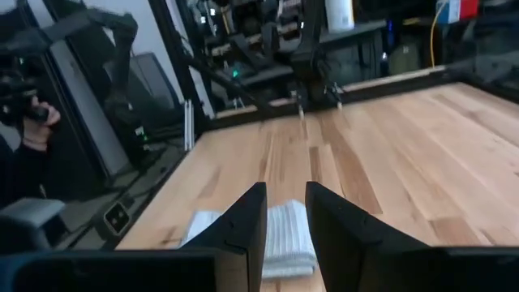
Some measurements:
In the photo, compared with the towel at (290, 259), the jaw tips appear higher.
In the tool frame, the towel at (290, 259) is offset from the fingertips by 0.02 meters right, 0.16 meters down and 0.14 meters forward.
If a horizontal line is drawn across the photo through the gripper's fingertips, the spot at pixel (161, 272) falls below it.
